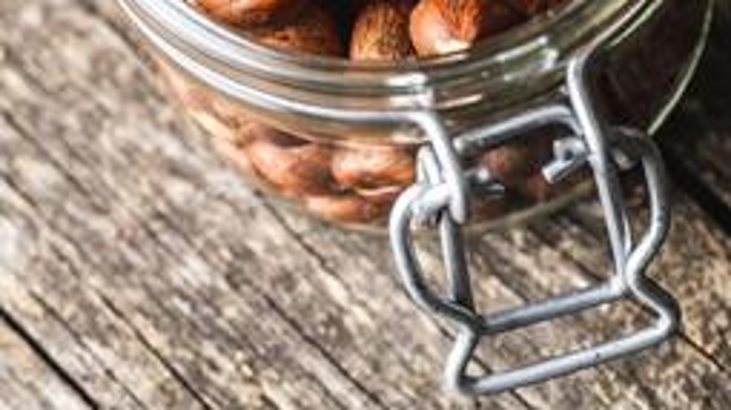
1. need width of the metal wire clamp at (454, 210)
4.3 cm.
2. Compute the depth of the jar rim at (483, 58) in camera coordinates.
46.8 cm.
